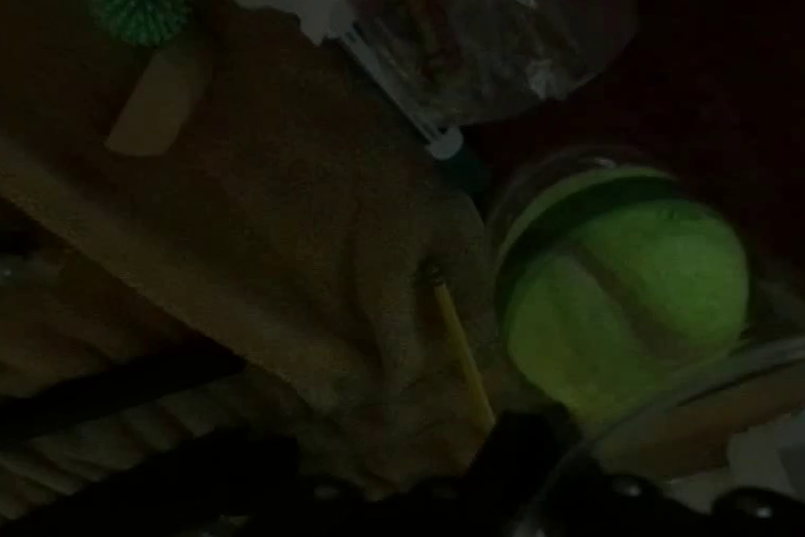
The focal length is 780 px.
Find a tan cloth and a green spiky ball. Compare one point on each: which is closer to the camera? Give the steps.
Tan cloth: at (266, 231), depth ≈ 39.6 cm
Green spiky ball: at (143, 13), depth ≈ 28.7 cm
Compare the depths: 28.7 < 39.6
Answer: green spiky ball
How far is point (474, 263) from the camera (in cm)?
42.1
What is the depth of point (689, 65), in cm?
33.2
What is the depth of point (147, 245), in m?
0.392
